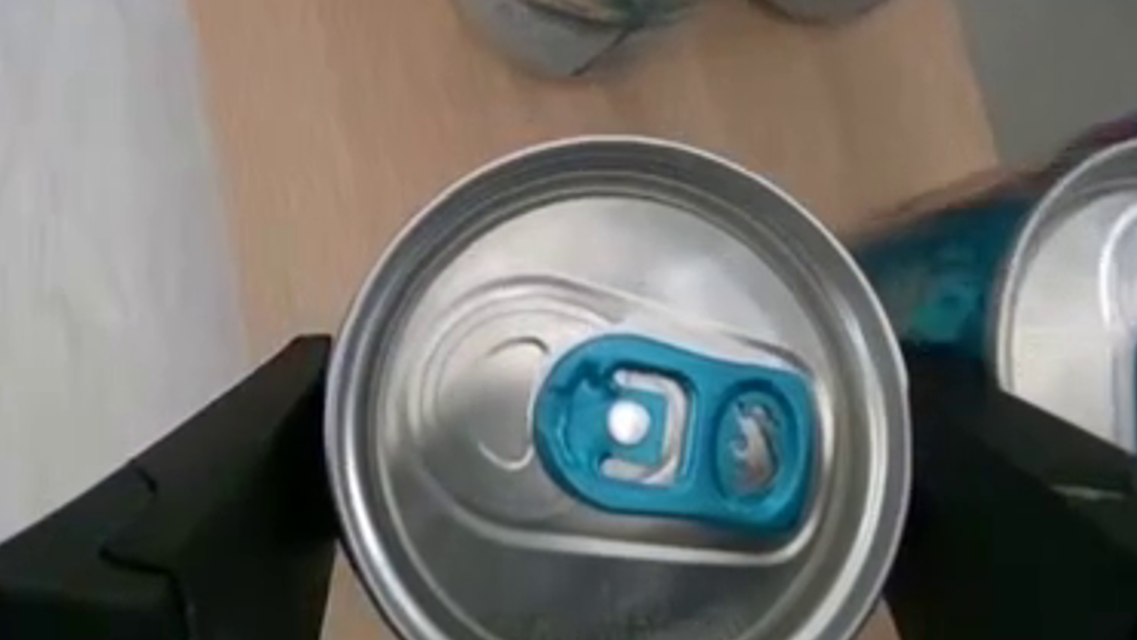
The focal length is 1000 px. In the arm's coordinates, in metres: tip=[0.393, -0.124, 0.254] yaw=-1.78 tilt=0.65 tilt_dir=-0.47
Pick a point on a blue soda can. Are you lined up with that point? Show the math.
Blue soda can: pixel (611, 433)
Spot straight below the gripper: (590, 397)
Error right in the picture: about -0.004 m
Error up in the picture: about -0.005 m
Picture right, in the arm's axes = (cos(yaw), sin(yaw)) = (cos(-1.78), sin(-1.78)) = (-0.208, -0.978)
Picture up, in the arm's axes = (-sin(yaw), cos(yaw)) = (0.978, -0.208)
Move = error right * picture right + error up * picture up = -0.004 * (-0.208, -0.978) + (-0.005) * (0.978, -0.208) = (-0.004, 0.005) m
New position = tip + move = (0.393, -0.124) + (-0.004, 0.005) = (0.389, -0.119) m
Length of the move = sqrt((-0.004)^2 + 0.005^2) = 0.006 m
Lined up (within 0.02 m)? 0.006 < 0.02, so yes
